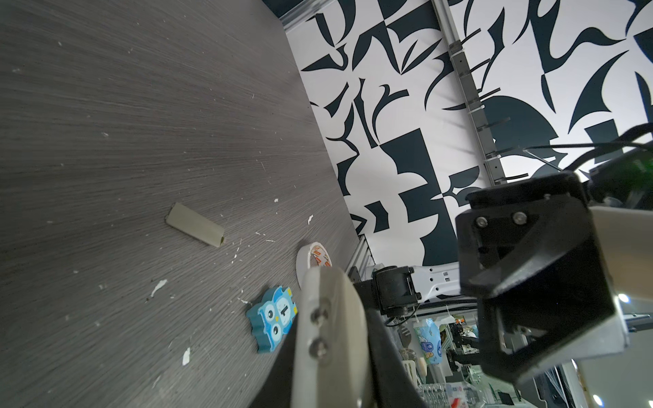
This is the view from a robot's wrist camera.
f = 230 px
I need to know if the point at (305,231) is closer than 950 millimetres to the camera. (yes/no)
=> yes
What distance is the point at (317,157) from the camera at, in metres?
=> The point at (317,157) sits about 0.64 metres away.
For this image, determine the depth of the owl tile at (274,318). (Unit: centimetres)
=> I'd estimate 27 centimetres.
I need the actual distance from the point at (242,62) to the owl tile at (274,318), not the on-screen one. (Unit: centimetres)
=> ~41 centimetres
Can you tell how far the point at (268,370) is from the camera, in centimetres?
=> It's 27 centimetres away.
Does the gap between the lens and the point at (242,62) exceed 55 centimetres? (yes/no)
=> no
